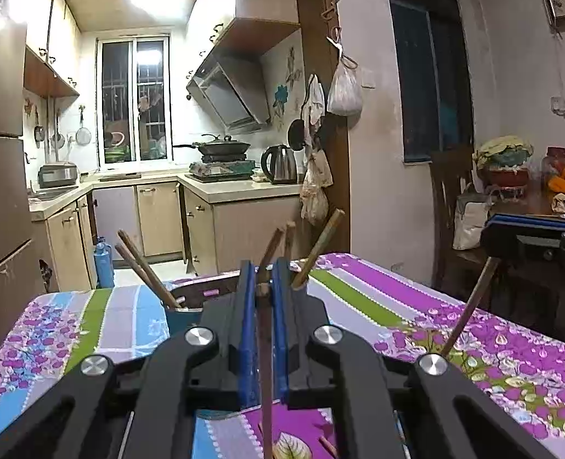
[INFO] the spot at pixel 260,188 range from camera (feet): 5.4
[INFO] the spot at pixel 320,107 camera range (feet): 4.8
[INFO] the spot at pixel 371,192 depth value (feet): 5.2
[INFO] d(the spot at pixel 371,192, the spot at pixel 463,163) (feet): 2.5
[INFO] true distance the spot at pixel 415,171 to the spot at pixel 320,107 (feet): 2.1
[INFO] excess range of the spot at pixel 463,163 relative to the spot at pixel 504,370 (feet): 4.9
